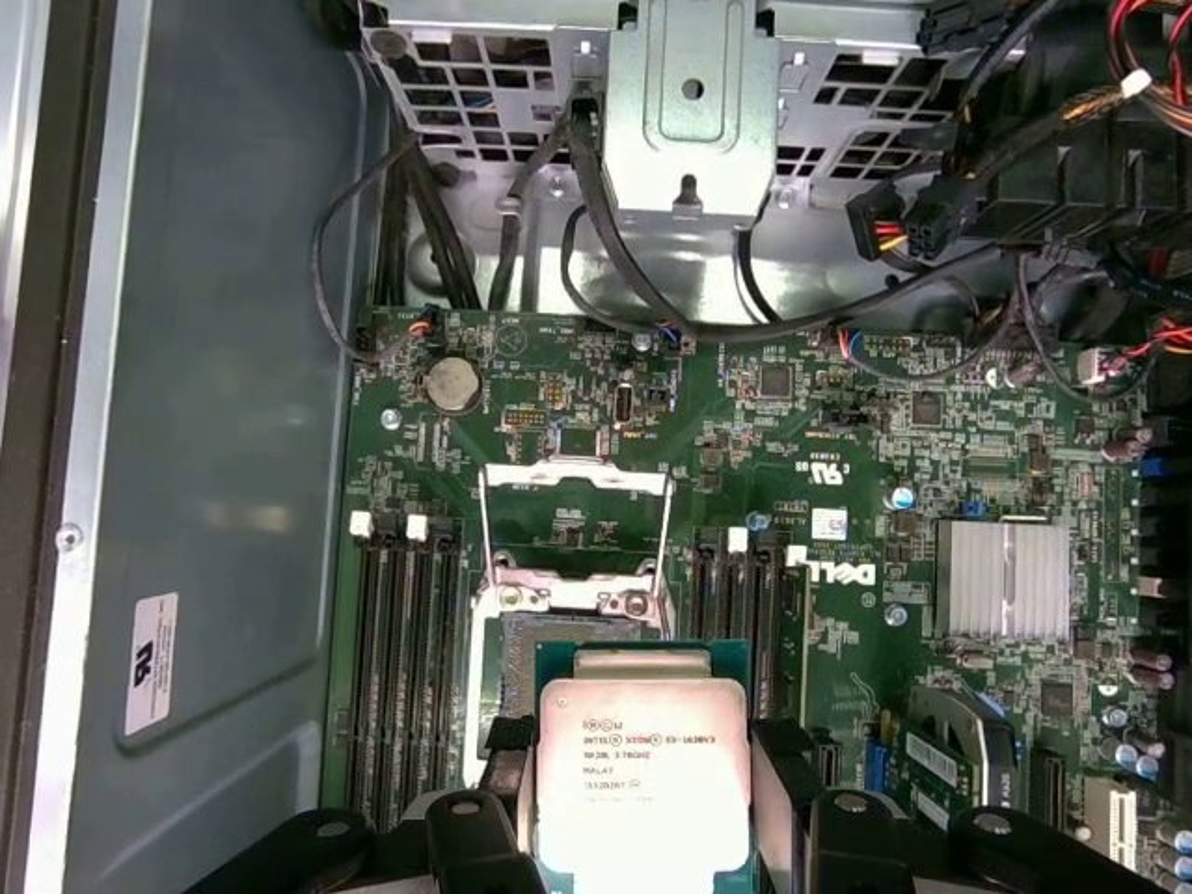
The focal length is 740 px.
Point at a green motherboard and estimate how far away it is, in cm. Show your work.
Pixel: (822, 475)
Endpoints: (339, 567), (1131, 589)
Size in pixels = √((1131 - 339)² + (589 - 567)²) = 792 px
Actual size ≈ 29.9 cm
Distance from the camera = focal length · actual size / size in pixels = 740 · 29.9 / 792 = 27.9 cm
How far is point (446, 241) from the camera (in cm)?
29.6
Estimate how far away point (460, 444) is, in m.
0.282
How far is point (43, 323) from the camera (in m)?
0.134
